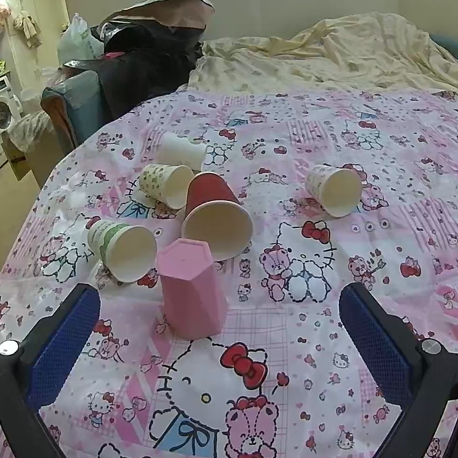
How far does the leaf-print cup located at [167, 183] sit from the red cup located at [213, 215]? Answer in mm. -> ~121 mm
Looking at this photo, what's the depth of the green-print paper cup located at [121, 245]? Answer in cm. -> 33.1 cm or so.
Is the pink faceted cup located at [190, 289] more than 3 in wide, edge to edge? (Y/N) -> N
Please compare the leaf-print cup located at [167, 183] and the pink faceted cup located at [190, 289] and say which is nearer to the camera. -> The pink faceted cup is nearer the lens.
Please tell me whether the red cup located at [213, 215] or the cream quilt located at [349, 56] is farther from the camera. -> It's the cream quilt.
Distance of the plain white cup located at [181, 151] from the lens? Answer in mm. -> Roughly 524 mm from the viewpoint.
